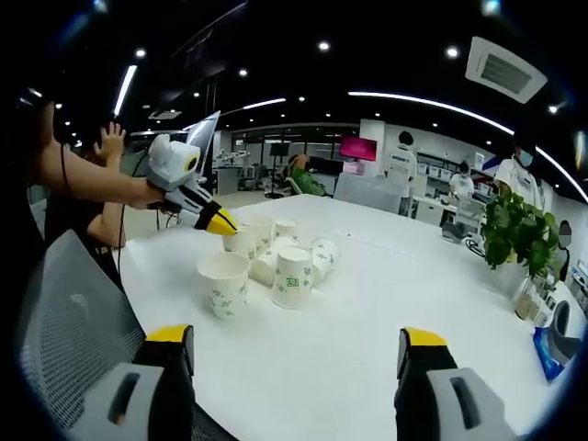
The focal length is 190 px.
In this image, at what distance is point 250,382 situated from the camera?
0.552 ft

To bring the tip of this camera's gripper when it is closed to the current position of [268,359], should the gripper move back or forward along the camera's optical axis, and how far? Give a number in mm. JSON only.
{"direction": "forward", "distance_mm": 76}

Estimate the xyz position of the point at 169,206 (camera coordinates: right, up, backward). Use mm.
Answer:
(-196, 47, -257)

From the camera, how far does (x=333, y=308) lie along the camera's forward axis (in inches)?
12.06

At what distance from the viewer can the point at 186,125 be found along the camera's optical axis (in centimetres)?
439.8

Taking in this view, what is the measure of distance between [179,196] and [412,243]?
726 millimetres

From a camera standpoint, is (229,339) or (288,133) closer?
(229,339)

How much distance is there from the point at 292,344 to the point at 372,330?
0.412 feet

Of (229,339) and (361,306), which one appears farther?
(361,306)

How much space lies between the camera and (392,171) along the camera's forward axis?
2103 millimetres

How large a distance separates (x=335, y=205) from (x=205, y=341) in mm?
1017

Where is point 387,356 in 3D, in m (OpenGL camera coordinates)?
(0.128, -0.165, -0.208)

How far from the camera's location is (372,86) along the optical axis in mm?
2536

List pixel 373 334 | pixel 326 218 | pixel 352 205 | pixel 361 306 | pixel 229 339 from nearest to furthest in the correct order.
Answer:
pixel 229 339
pixel 373 334
pixel 361 306
pixel 326 218
pixel 352 205

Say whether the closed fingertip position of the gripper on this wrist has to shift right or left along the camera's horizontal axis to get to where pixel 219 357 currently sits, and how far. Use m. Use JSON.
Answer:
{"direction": "left", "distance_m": 0.105}

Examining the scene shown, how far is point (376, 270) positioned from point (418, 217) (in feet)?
8.09

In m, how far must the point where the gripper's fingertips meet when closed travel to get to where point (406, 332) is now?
0.07

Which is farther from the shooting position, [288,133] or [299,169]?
[288,133]

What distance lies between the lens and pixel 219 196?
4.48 m

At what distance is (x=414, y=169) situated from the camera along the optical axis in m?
1.97

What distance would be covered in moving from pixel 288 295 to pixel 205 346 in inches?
5.87

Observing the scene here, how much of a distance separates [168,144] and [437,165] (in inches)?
203.76

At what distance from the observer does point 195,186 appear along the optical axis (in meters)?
0.31

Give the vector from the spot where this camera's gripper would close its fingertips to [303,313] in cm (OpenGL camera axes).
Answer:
(0.3, -6.7, -16.2)

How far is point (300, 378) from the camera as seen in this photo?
0.18 m

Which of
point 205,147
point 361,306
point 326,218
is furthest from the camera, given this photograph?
point 326,218

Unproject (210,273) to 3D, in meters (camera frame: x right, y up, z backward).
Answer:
(-0.120, -0.053, -0.257)
